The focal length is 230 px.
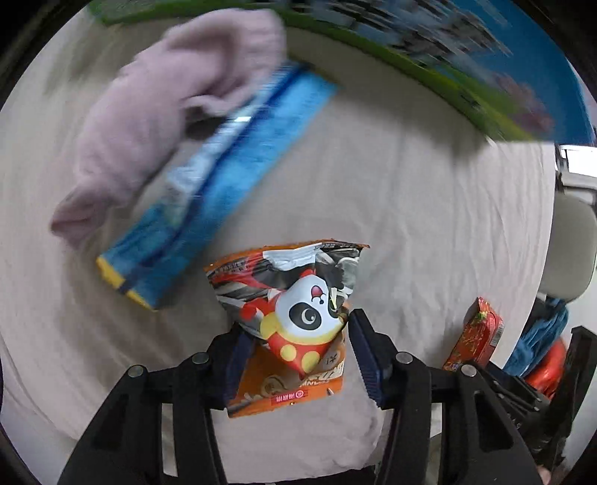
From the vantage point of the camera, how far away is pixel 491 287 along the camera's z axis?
0.459 feet

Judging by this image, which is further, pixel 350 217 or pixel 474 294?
pixel 474 294

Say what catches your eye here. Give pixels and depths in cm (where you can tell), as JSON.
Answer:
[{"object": "pale lilac cloth", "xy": [149, 111]}, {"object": "bright blue packet", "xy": [223, 186]}, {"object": "orange snack bag", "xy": [294, 317], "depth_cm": 8.6}]

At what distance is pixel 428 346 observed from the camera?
0.131 meters

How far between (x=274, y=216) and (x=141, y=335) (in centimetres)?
9.3

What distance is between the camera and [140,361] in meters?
0.093

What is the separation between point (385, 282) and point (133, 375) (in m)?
0.120

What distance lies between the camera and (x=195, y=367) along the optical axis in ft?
0.204

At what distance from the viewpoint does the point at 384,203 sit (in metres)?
0.109

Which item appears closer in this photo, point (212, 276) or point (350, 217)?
point (212, 276)

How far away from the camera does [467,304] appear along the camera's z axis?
0.133 m

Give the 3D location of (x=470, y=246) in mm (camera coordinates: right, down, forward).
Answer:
(113, -3, 121)

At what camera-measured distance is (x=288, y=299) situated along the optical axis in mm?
86

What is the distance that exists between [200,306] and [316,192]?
7.7cm

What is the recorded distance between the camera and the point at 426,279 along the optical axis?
0.117m

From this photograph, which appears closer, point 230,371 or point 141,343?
point 230,371

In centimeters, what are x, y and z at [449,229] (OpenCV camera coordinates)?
(8.9, -1.3, 11.6)
